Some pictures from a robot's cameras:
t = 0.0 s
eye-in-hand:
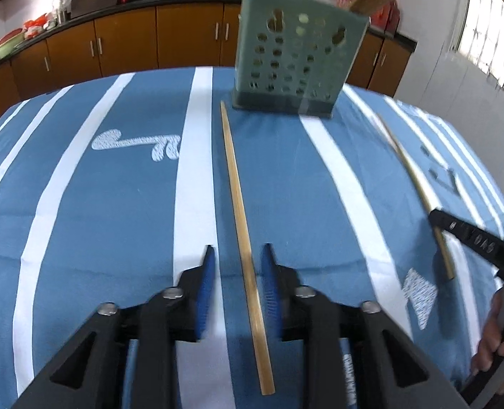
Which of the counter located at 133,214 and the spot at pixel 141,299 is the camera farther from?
counter located at 133,214

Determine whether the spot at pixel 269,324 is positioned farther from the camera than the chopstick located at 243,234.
no

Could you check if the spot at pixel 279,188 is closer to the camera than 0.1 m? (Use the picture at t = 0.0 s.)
no

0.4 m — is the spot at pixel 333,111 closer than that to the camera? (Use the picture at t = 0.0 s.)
yes

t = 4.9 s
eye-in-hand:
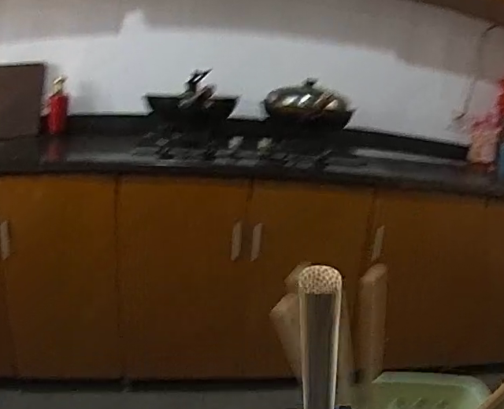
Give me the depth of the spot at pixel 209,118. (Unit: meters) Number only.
1.554

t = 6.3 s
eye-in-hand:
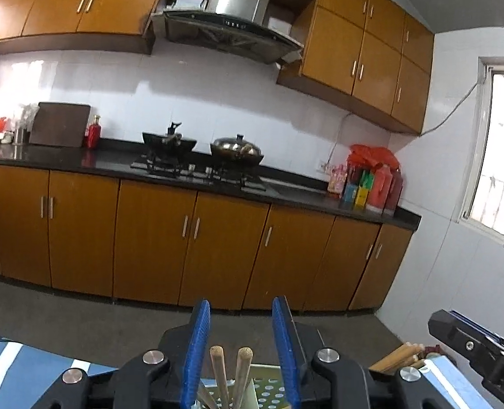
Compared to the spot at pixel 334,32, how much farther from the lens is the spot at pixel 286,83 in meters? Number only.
0.290

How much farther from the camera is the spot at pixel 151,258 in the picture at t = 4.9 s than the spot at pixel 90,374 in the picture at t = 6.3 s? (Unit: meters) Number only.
1.109

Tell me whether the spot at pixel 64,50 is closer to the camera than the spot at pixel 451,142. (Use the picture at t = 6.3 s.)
yes

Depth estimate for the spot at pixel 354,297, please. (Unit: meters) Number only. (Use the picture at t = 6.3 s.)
1.784

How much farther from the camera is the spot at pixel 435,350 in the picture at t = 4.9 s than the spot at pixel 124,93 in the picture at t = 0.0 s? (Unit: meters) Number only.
1.390

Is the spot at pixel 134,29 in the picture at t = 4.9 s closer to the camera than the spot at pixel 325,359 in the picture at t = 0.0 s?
no

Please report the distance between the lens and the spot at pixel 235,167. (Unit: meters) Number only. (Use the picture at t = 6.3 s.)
1.585

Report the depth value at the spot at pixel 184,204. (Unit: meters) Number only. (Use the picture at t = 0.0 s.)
0.151

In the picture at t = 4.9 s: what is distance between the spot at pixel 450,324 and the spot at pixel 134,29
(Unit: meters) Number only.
1.633

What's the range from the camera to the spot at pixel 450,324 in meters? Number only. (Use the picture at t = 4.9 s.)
1.608

